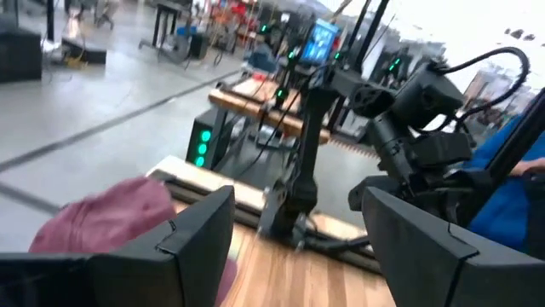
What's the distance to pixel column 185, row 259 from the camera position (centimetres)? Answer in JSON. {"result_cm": 6.1}
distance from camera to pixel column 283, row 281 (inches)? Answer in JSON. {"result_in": 23.8}
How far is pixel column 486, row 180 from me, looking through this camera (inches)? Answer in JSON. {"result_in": 14.3}
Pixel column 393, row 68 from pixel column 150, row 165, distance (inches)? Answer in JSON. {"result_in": 84.2}
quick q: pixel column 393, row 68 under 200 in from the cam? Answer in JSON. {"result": true}
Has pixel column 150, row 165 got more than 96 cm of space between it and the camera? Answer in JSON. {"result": true}
